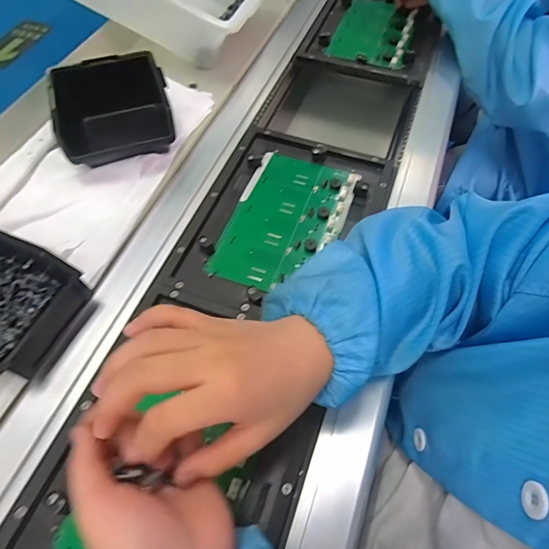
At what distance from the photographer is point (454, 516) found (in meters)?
0.294

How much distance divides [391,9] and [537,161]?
0.357 meters

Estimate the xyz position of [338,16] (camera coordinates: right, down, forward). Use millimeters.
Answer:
(104, -421, 628)

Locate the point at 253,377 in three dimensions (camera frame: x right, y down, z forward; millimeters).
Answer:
(-12, 59, 226)

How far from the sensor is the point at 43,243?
1.328ft

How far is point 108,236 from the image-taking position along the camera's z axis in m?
0.412

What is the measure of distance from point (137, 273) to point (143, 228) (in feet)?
0.172

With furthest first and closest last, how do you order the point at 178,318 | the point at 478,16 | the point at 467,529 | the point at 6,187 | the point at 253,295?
the point at 478,16
the point at 6,187
the point at 253,295
the point at 467,529
the point at 178,318

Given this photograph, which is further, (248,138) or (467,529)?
(248,138)

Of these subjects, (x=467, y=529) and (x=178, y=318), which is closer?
(x=178, y=318)

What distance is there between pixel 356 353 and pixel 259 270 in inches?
6.75

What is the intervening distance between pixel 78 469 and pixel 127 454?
0.026 m

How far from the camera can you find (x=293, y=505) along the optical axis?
296mm

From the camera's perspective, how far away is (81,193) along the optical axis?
0.439 metres

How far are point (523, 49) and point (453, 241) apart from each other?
375mm

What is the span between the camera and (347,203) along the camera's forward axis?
1.442ft

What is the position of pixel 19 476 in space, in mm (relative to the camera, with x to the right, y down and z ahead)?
(-199, 158, 318)

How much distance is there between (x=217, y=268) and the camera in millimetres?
406

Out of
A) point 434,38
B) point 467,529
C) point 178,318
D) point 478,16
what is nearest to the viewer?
point 178,318

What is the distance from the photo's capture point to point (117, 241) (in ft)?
1.348

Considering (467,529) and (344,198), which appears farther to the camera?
(344,198)

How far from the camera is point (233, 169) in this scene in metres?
0.467

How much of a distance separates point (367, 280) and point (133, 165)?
314mm
